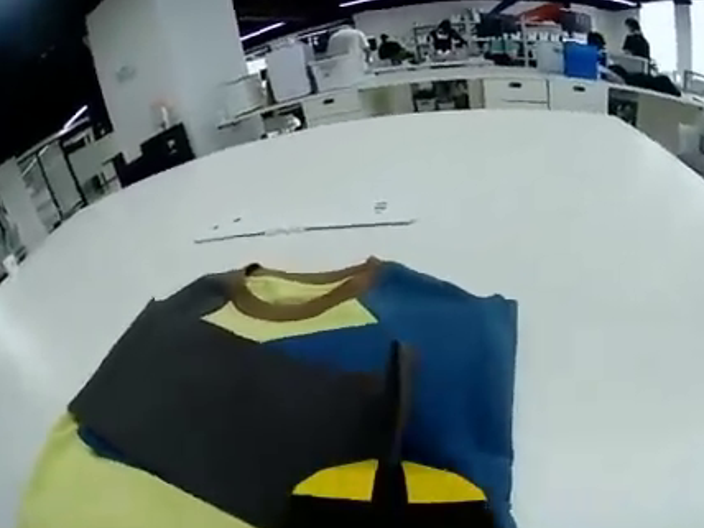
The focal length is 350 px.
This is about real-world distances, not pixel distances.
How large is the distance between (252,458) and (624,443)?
0.20 m

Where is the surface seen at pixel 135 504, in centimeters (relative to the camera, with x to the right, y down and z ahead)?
(-13.7, 13.9, 14.2)

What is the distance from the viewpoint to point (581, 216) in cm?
28.9

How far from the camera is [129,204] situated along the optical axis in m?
0.88

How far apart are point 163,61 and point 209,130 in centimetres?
73.1

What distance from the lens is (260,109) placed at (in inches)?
88.74

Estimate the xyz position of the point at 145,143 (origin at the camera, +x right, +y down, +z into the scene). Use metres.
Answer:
(-1.616, -0.971, 2.254)

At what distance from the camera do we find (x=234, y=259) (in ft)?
1.20

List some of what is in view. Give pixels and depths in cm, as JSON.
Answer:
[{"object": "thin white strip", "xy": [308, 226], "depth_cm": 38.6}, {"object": "shirt", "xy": [316, 356], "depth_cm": 21.4}]

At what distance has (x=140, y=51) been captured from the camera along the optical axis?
79.39 inches

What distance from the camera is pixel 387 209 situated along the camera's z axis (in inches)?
14.81

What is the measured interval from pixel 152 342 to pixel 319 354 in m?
0.17

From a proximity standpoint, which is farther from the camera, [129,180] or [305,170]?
[129,180]

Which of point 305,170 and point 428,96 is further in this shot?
point 428,96

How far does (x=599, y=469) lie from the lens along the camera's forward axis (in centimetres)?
10.9

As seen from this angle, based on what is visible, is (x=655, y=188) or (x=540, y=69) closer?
(x=655, y=188)

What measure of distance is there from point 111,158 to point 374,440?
3655 mm

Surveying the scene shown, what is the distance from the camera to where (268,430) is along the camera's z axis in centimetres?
17.3
